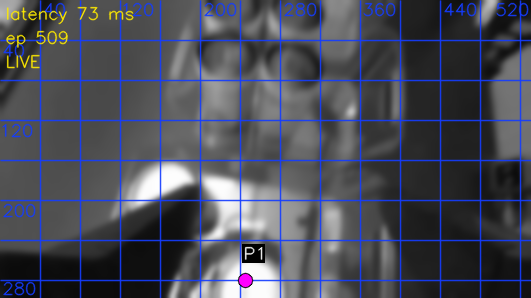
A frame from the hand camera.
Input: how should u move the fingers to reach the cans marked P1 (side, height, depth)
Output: 28 millimeters left; 113 millimeters down; 68 millimeters forward
